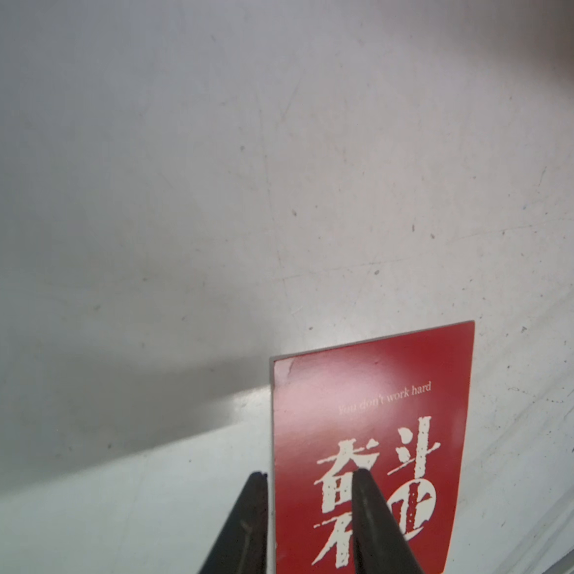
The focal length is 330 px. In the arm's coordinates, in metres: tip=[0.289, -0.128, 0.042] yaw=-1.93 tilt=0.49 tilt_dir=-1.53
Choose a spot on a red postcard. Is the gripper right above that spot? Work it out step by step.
Red postcard: at (371, 402)
Going straight down, the gripper lands at: (267, 426)
Offset right in the picture ≈ 0.045 m
Offset up in the picture ≈ -0.003 m
Picture right, in the arm's axes = (cos(yaw), sin(yaw)) = (cos(-1.93), sin(-1.93)) = (-0.352, -0.936)
Picture up, in the arm's axes = (-sin(yaw), cos(yaw)) = (0.936, -0.352)
Move = offset right × picture right + offset up × picture up = 0.045 × (-0.352, -0.936) + (-0.003) × (0.936, -0.352) = (-0.019, -0.041) m
New position = tip + move = (0.289, -0.128) + (-0.019, -0.041) = (0.270, -0.169) m
Distance to move = √((-0.019)² + (-0.041)²) = 0.045 m
Lined up (within 0.02 m)? 0.045 ≥ 0.02, so no
